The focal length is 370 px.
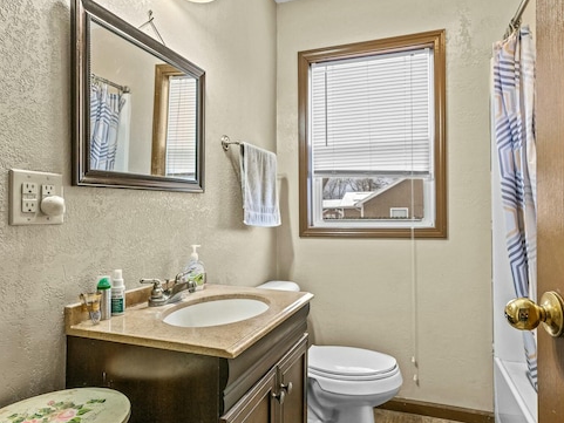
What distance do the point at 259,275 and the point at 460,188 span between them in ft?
4.05

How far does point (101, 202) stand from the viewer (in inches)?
45.0

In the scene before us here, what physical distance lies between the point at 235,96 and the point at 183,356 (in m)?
1.38

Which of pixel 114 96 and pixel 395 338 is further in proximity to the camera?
pixel 395 338

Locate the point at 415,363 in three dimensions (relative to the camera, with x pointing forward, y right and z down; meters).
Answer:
(2.11, 0.77, 0.87)

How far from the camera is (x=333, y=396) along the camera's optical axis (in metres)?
1.71

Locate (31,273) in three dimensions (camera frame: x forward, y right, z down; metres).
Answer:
(0.95, -0.62, 0.15)

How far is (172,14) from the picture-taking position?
4.78 feet

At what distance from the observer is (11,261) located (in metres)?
0.90

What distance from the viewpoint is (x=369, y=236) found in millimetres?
2196

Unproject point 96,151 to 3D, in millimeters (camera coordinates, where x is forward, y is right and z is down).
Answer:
(1123, -547, -177)

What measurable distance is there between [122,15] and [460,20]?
5.82 ft

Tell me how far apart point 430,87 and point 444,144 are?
36 cm

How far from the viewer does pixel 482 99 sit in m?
2.01

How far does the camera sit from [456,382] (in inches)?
80.0

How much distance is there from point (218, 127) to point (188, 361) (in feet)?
3.80

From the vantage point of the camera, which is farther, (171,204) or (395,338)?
(395,338)

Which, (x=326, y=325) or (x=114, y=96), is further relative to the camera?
(x=326, y=325)

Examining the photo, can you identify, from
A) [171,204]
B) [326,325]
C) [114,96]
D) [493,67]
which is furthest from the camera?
[326,325]

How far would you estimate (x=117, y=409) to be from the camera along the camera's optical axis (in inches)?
31.6

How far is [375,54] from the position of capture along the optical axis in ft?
7.38

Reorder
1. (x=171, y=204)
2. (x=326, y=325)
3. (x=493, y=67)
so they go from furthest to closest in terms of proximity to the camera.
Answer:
(x=326, y=325), (x=493, y=67), (x=171, y=204)

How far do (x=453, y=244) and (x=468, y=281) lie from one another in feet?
0.72
